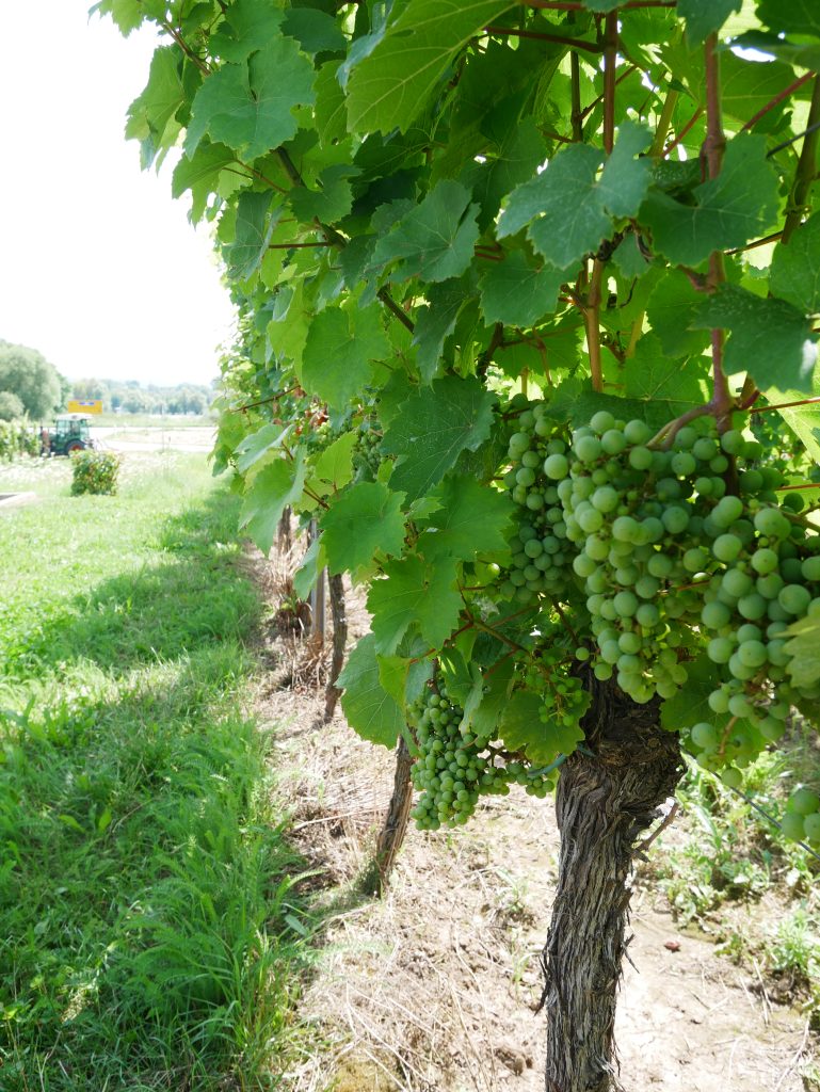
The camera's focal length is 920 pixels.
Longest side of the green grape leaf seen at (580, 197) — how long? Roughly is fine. 0.11 metres
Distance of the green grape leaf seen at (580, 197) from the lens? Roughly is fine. 0.58 metres
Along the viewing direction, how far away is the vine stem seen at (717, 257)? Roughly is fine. 0.60 metres
